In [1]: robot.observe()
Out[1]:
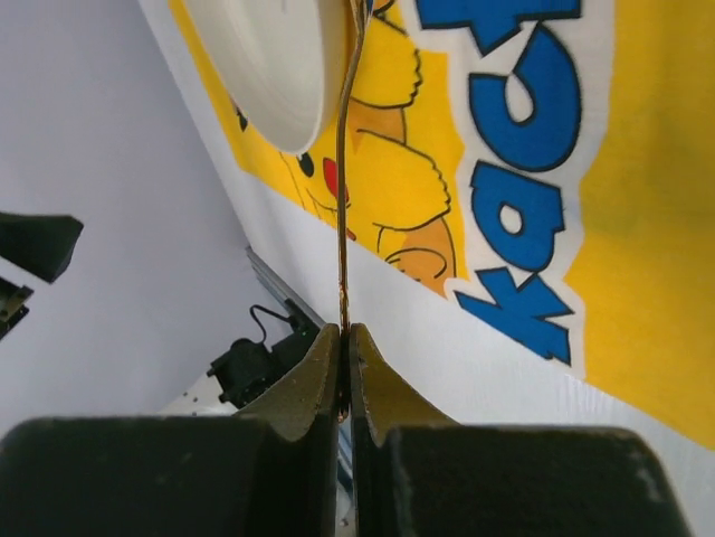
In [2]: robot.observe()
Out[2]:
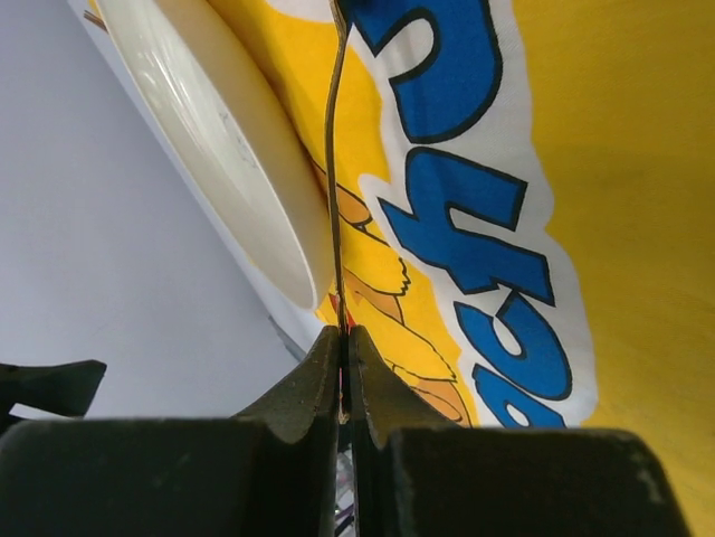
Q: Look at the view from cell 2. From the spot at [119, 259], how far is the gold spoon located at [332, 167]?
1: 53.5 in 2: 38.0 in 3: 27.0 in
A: 3
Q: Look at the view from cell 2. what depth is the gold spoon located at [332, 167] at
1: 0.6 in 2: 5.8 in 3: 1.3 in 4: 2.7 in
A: 2
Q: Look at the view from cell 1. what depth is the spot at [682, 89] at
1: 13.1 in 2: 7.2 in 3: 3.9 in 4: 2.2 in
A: 3
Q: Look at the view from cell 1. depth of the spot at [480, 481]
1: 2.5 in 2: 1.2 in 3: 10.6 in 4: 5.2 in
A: 2
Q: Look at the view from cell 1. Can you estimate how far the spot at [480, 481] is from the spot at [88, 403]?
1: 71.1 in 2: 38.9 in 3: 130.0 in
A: 2
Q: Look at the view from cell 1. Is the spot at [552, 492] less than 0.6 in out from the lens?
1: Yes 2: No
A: 2
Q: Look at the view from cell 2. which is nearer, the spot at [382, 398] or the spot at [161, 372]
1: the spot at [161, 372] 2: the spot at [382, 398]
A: 2
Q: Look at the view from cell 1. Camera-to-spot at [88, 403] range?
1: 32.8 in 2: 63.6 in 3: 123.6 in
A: 1
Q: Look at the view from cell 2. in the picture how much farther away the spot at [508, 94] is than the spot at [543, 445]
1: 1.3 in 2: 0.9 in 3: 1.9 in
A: 3
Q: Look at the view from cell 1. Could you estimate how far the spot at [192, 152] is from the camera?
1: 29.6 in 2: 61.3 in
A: 1
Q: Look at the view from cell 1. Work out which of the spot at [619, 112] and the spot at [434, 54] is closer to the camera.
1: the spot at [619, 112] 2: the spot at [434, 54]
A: 1
